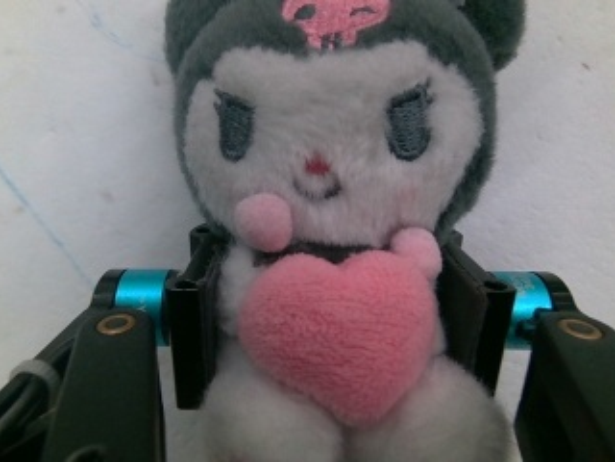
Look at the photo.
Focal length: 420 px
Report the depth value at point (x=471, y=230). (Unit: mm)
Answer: 114 mm
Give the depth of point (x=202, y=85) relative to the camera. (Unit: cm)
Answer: 6.4 cm
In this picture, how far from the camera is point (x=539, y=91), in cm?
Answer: 12.2 cm
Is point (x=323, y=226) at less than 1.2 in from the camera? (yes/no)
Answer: No
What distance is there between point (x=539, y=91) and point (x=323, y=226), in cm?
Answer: 9.4 cm
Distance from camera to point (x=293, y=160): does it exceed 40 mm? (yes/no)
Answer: Yes
